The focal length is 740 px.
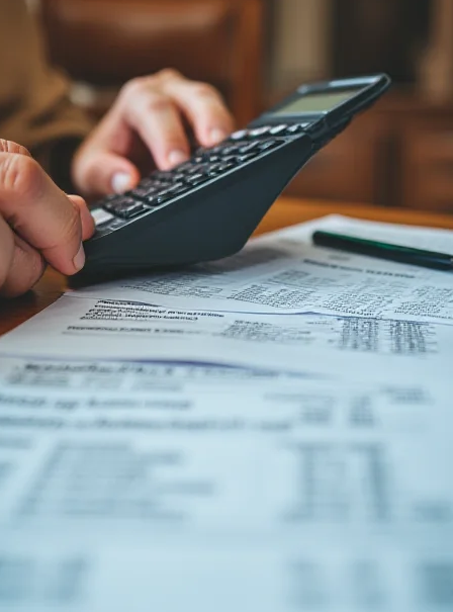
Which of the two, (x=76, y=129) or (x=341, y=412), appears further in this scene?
(x=76, y=129)

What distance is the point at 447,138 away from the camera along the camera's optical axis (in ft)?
6.05

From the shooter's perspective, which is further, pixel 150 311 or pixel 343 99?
pixel 343 99

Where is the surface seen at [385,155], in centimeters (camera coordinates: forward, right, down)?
(190, 41, -39)

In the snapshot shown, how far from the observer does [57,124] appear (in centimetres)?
75

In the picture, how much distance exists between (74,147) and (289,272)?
1.30ft

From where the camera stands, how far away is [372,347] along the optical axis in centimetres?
28

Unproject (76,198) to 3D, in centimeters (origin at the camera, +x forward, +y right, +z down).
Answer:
(36, -7, -5)

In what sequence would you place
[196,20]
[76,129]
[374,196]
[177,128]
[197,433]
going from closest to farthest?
[197,433], [177,128], [76,129], [196,20], [374,196]

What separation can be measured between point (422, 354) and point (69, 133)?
53cm

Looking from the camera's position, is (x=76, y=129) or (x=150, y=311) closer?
(x=150, y=311)

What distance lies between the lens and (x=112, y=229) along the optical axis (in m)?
0.37

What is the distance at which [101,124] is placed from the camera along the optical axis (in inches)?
26.4

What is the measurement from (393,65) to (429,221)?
165 cm

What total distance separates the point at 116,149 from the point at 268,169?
1.00 ft

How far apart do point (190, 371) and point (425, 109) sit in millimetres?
1745

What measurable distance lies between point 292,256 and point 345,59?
5.91 ft

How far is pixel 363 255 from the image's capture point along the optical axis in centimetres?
46

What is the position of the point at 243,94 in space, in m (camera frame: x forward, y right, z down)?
(1.19, 0.03, -0.34)

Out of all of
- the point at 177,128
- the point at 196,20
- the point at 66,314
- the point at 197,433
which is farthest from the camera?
the point at 196,20

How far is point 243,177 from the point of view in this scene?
39cm

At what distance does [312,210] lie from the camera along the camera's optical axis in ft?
2.15

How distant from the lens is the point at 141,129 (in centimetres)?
59
